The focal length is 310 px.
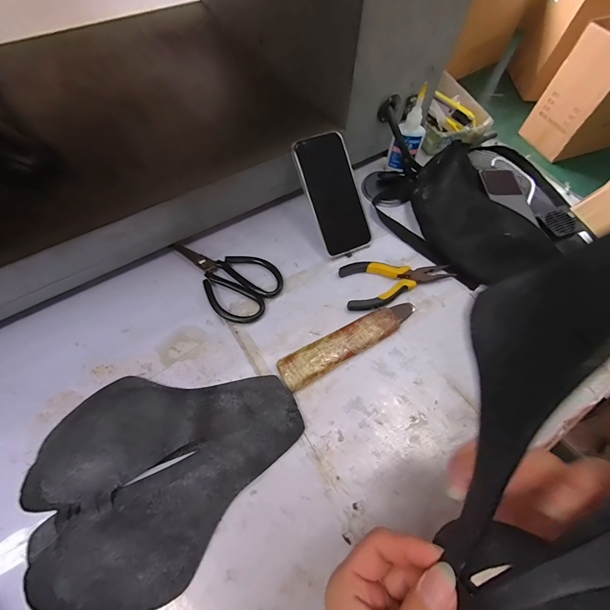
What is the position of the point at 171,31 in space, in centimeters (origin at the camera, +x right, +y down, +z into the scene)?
(-25.0, -51.1, 57.5)

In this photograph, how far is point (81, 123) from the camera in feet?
1.425

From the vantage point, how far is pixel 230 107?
46.7 cm

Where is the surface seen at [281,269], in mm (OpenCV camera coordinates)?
(-34, -51, 440)

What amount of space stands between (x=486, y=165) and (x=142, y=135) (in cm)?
53.0

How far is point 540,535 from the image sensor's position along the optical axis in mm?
170

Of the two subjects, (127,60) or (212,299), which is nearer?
(212,299)

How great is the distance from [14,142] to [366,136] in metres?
0.483

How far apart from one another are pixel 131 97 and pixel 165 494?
54.0 centimetres

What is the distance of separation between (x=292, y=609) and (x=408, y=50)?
64.0 centimetres

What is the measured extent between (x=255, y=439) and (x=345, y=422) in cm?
10.0

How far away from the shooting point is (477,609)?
0.562 feet

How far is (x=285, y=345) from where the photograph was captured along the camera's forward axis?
387mm

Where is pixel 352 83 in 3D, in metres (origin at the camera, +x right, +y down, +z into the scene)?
(0.060, -0.283, 0.393)

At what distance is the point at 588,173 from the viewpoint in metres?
1.729

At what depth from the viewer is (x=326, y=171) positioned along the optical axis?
0.430 meters

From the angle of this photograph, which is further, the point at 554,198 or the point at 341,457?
the point at 554,198

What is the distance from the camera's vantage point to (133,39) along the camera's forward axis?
56.7 centimetres

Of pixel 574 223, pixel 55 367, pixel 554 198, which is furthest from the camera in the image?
pixel 554 198

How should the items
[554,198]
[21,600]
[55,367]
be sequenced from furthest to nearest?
[554,198]
[55,367]
[21,600]

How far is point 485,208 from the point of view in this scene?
0.447 metres

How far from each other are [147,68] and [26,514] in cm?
63.0

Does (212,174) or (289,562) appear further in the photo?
(212,174)
